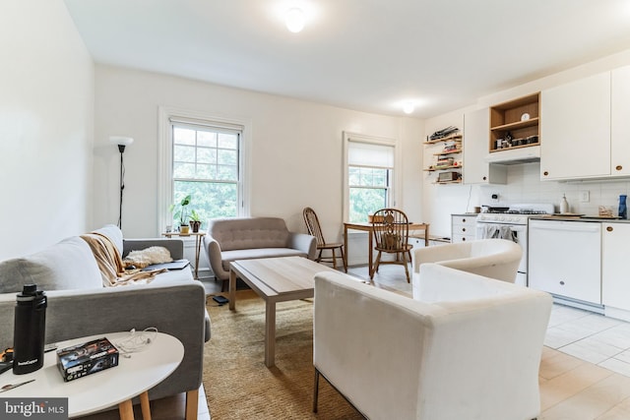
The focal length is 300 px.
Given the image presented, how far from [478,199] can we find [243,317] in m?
3.85

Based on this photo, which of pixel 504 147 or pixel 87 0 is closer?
pixel 87 0

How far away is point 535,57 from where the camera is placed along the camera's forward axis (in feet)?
10.6

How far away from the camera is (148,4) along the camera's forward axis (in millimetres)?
2428

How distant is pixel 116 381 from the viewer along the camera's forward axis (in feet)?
2.77

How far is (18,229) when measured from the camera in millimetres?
1736

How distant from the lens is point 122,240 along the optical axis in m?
2.92

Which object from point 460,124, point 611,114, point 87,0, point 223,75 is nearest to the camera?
point 87,0

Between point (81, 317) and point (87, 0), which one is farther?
point (87, 0)

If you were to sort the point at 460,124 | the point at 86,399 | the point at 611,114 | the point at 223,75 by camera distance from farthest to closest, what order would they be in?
the point at 460,124 → the point at 223,75 → the point at 611,114 → the point at 86,399

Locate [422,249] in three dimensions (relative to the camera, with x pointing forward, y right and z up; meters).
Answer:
(2.33, 0.83, -0.30)

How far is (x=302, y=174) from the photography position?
4.67 metres

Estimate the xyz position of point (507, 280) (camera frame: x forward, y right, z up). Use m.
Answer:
(1.88, 1.19, -0.44)

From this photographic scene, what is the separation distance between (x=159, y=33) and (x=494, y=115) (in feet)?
13.4

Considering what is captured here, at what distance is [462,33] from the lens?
2793 mm

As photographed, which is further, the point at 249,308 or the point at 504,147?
the point at 504,147

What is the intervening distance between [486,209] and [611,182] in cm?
135

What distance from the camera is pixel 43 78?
2.02 meters

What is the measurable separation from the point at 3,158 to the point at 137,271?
3.95ft

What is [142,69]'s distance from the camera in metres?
3.63

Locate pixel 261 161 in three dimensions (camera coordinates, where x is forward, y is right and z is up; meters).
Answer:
(4.36, -0.77, 0.69)

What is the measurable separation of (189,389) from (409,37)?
3.22 metres

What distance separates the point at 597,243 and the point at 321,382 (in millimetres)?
2947
